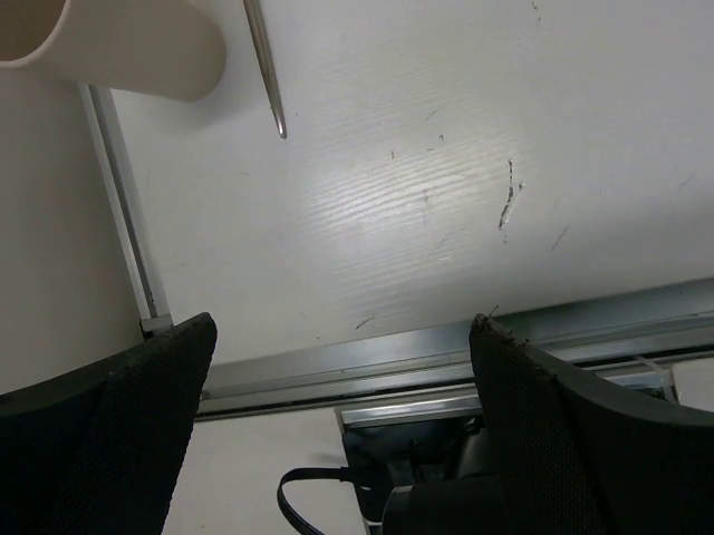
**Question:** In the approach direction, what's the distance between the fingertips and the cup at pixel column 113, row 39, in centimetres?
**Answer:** 14.1 cm more.

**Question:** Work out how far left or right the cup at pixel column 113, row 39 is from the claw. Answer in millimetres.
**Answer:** Roughly 116 mm to the left.

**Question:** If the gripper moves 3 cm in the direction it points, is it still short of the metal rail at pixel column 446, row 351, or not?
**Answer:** yes

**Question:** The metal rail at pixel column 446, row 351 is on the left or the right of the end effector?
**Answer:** Confirmed: right.

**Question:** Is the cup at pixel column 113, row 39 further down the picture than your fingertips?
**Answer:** No.

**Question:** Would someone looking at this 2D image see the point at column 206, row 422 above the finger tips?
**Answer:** No.

